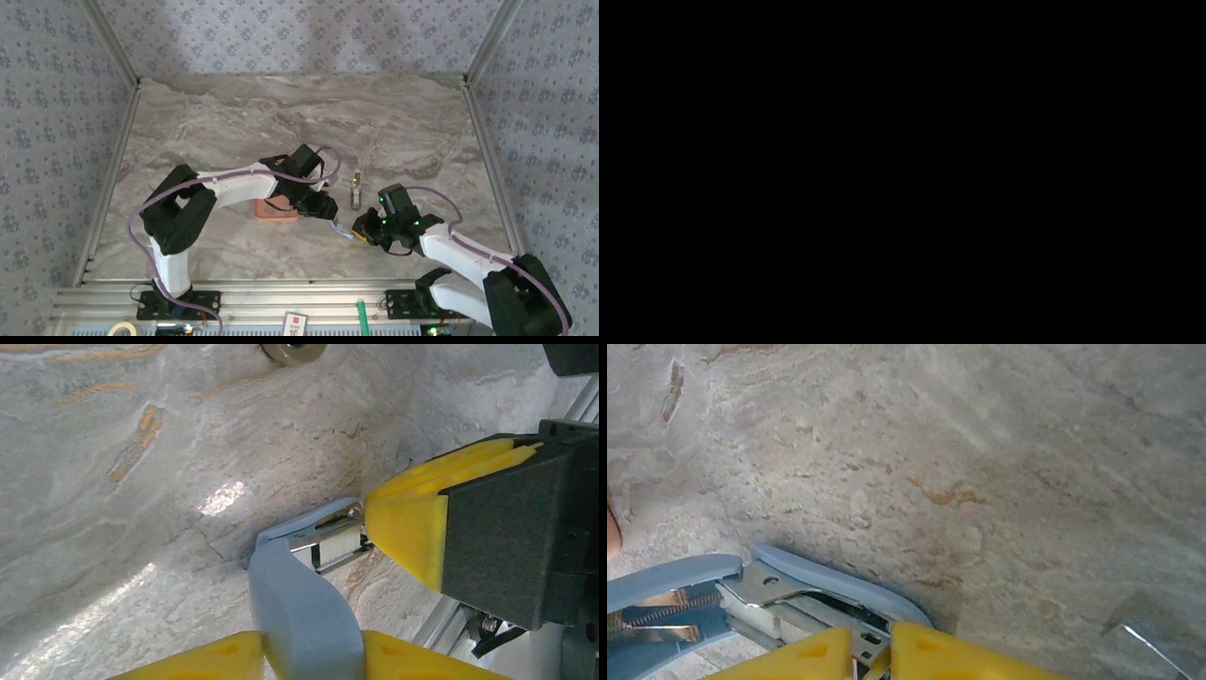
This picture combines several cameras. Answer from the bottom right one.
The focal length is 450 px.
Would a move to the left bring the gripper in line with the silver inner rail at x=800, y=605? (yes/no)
Yes

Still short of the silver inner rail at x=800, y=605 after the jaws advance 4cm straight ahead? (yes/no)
No

